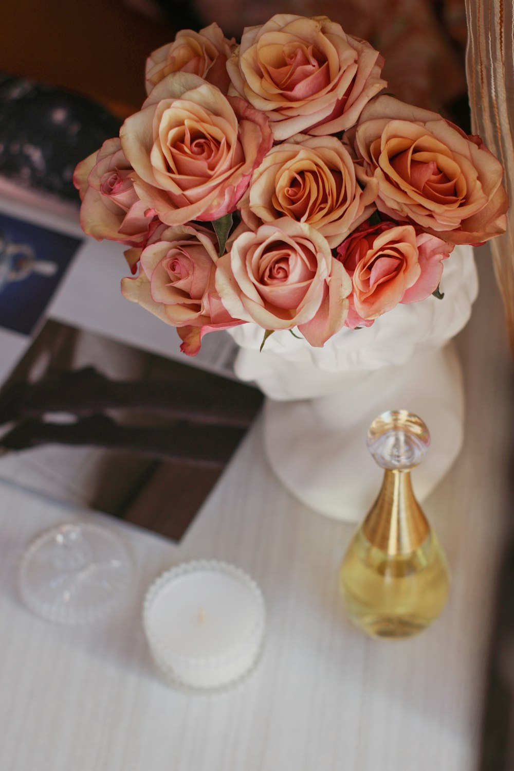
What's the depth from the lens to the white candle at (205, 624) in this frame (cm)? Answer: About 72.2cm.
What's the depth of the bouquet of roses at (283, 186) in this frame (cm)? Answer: About 57.9cm.
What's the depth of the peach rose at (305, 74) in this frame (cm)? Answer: About 58.8cm.
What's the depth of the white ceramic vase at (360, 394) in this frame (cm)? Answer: About 78.1cm.
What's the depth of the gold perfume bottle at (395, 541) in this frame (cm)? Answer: About 69.6cm.
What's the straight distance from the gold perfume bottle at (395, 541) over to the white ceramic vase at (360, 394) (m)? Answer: About 0.121m.
